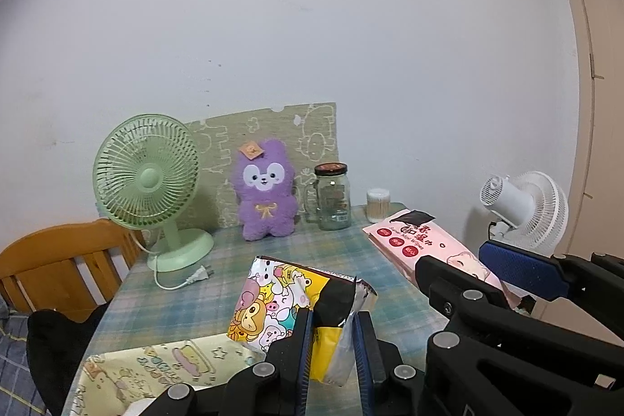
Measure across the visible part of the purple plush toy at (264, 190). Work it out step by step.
Physical size ≈ 17.9 cm
Edges: (259, 155), (271, 234)
Size in the image = √((271 − 259)² + (234 − 155)²) = 80 px
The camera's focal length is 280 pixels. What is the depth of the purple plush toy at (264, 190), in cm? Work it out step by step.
Depth = focal length × physical size / size in the image = 280 × 17.9 / 80 = 62.6 cm
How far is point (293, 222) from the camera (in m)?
0.629
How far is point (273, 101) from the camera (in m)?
0.578
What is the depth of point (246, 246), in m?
0.592
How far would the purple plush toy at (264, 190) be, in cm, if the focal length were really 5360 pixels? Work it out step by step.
Depth = focal length × physical size / size in the image = 5360 × 17.9 / 80 = 1199.3 cm
